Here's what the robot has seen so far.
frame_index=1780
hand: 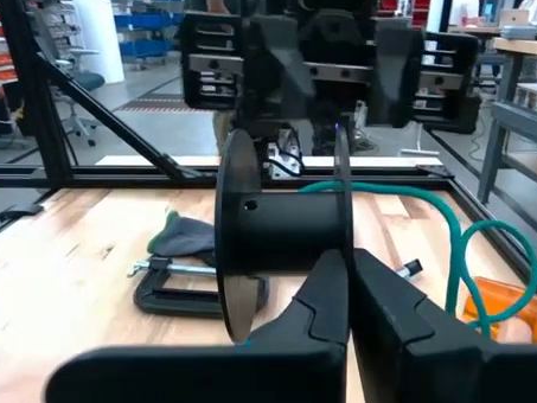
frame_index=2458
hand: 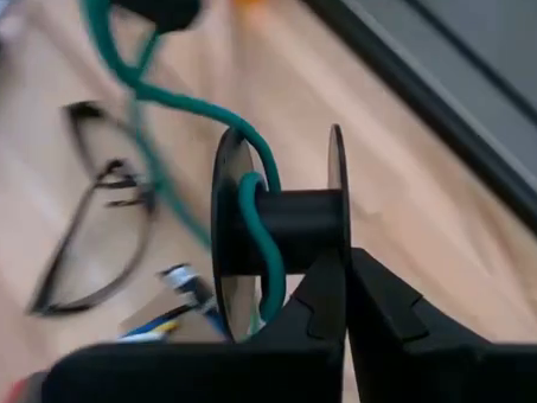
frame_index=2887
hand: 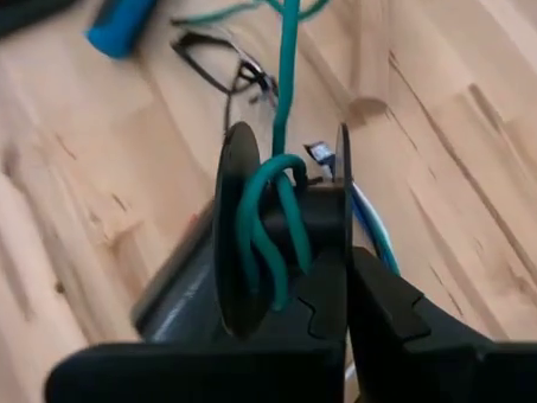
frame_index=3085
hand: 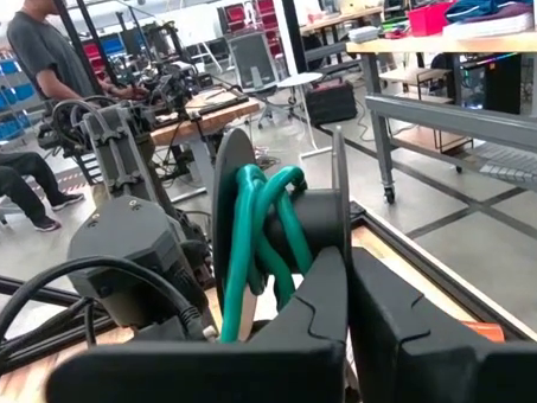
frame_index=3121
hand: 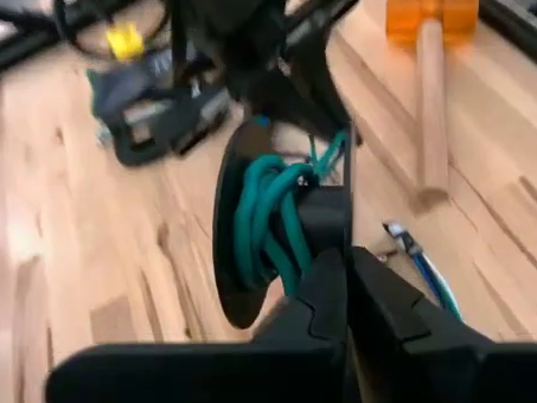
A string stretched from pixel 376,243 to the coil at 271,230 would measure 9.9 inches.
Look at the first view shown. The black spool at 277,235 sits 4.7 inches from the camera.
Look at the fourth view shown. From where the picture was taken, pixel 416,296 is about 2.8 inches away.
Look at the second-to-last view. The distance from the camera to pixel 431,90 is 77.9 inches.
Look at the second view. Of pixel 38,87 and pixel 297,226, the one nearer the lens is pixel 297,226.
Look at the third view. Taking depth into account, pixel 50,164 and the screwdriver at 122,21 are 4.8 inches apart.
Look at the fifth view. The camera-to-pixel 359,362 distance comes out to 3.3 inches.
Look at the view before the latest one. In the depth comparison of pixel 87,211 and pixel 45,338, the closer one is pixel 45,338.
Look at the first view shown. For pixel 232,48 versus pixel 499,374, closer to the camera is pixel 499,374.
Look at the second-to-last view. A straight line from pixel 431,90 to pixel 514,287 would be 42.4 inches long.
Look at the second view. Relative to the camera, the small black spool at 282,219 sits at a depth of 4.6 inches.
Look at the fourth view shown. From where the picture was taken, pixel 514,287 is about 58.9 inches away.
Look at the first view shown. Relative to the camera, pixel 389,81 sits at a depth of 7.8 inches.
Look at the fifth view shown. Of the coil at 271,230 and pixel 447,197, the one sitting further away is pixel 447,197.
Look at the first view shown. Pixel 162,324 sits 16.3 inches from the camera.
